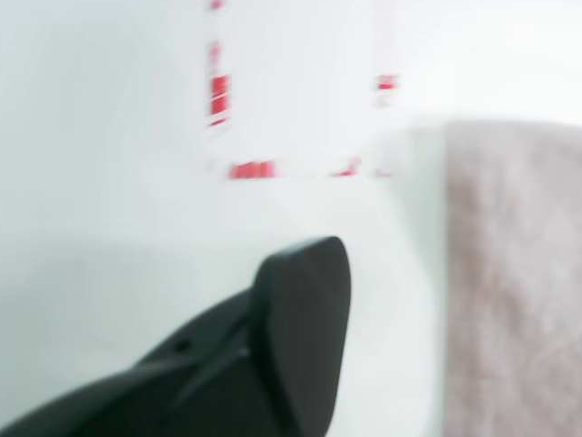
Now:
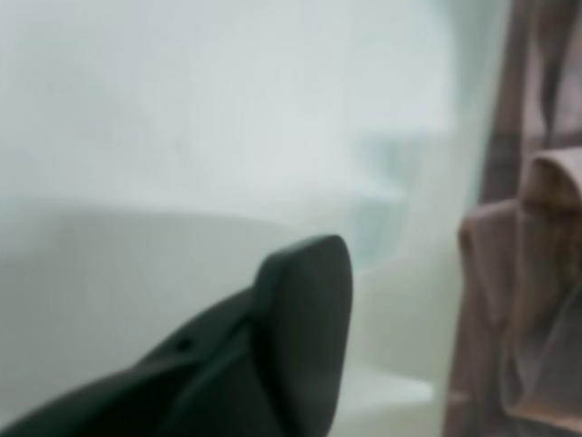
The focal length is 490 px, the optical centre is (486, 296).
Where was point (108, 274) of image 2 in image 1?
out of view
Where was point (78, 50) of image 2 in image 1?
out of view
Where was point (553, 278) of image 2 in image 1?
moved
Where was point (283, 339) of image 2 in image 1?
on the gripper
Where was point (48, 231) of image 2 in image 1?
out of view
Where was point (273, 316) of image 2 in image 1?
on the gripper
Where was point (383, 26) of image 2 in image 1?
out of view
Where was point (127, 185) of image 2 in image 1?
out of view
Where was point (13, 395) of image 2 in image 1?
out of view
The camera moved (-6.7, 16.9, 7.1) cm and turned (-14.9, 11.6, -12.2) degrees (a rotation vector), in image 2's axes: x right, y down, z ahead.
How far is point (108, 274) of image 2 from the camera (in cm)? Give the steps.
Same point in image 1: out of view, so can't triangulate
Depth by eye ≈ 12.2 cm
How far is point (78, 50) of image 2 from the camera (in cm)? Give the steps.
Same point in image 1: out of view, so can't triangulate
Depth by eye ≈ 11.1 cm
